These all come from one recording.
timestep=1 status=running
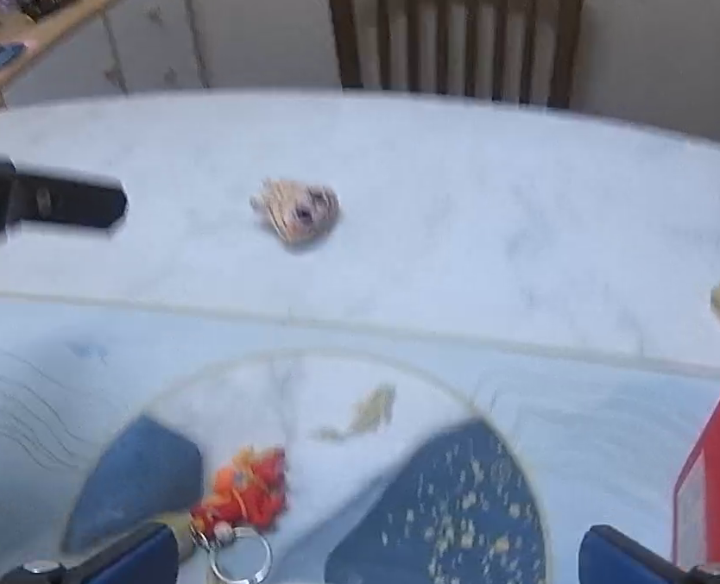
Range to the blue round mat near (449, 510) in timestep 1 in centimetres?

Approx. 30.1 cm.

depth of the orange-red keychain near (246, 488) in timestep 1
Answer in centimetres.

Approx. 30.1 cm.

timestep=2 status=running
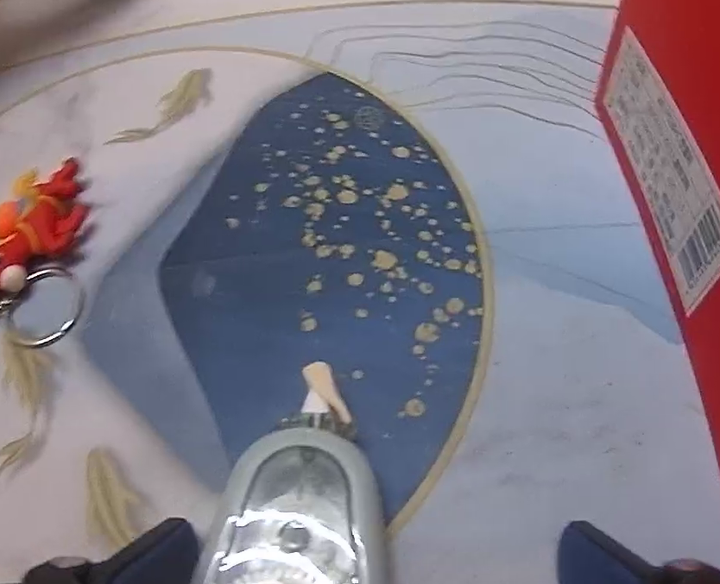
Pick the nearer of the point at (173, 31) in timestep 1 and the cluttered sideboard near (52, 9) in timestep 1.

The cluttered sideboard near (52, 9) in timestep 1.

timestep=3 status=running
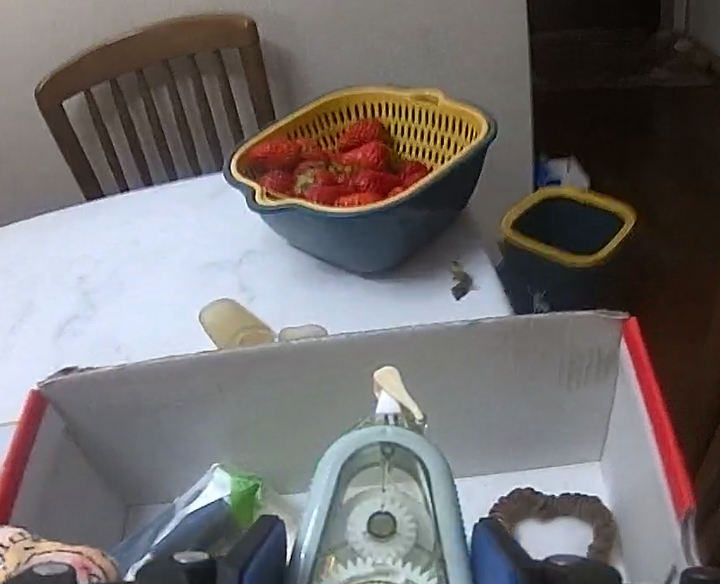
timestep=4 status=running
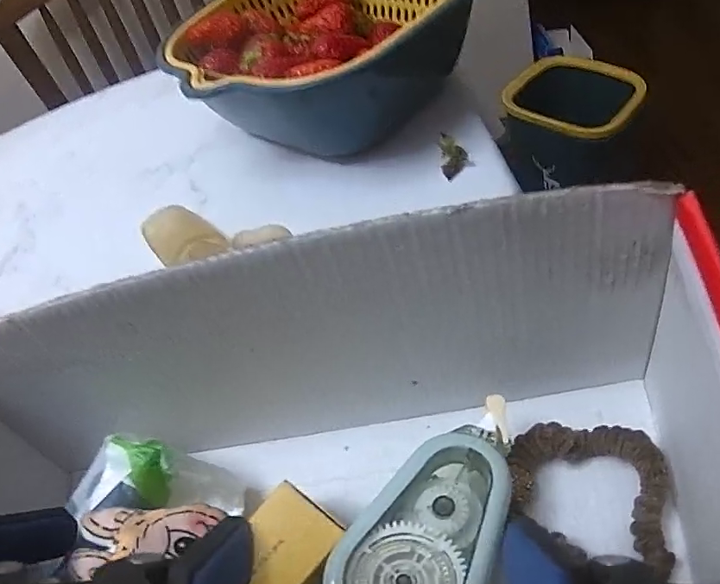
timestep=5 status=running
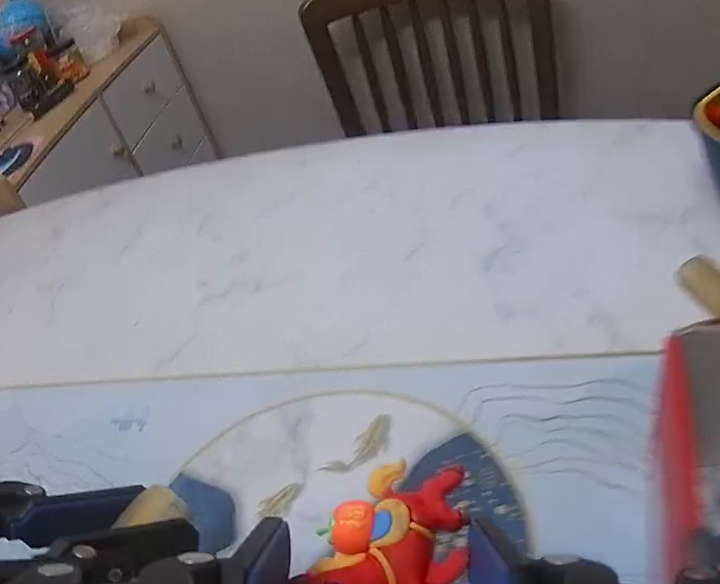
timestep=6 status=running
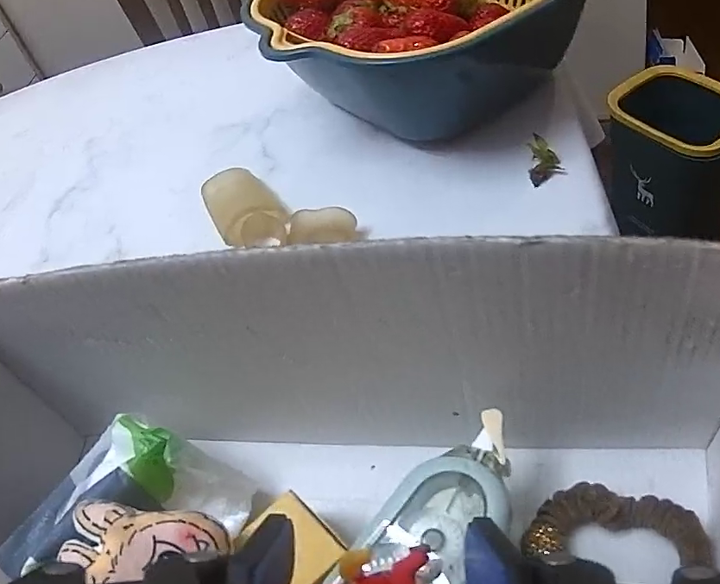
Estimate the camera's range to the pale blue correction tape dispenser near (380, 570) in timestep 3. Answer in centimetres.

Approx. 12.1 cm.

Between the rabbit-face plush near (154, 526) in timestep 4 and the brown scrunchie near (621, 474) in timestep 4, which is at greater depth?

The brown scrunchie.

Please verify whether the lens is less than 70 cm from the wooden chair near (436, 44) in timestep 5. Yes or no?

No.

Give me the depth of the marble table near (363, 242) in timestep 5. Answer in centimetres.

Approx. 53.9 cm.

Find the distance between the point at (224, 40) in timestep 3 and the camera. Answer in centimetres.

Approx. 111.5 cm.

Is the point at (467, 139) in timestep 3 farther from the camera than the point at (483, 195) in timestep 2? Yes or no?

Yes.

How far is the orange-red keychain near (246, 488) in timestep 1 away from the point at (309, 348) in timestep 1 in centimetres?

Approx. 10.8 cm.

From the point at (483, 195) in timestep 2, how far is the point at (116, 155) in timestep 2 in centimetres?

Approx. 14.0 cm.

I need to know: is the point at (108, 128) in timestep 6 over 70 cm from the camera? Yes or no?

No.

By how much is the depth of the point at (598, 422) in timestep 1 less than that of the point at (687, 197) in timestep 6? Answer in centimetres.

70.7 cm.

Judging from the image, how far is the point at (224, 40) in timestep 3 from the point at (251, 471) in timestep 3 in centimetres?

Approx. 98.6 cm.

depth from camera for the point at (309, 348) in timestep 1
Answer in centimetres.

Approx. 38.6 cm.

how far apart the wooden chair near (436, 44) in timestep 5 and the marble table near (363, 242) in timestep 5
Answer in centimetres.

Approx. 81.0 cm.

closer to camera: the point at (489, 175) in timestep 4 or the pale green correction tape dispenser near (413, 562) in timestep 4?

The pale green correction tape dispenser near (413, 562) in timestep 4.

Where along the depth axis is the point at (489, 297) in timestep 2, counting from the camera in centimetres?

Approx. 19.6 cm.

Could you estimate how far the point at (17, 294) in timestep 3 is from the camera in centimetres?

Approx. 56.1 cm.

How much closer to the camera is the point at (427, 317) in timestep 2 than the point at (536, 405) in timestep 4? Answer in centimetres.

6.3 cm.

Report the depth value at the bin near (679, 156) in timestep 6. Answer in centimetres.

Approx. 97.3 cm.

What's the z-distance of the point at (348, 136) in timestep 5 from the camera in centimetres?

Approx. 130.2 cm.

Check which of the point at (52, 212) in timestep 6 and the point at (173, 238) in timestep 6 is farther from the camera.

The point at (52, 212) in timestep 6.

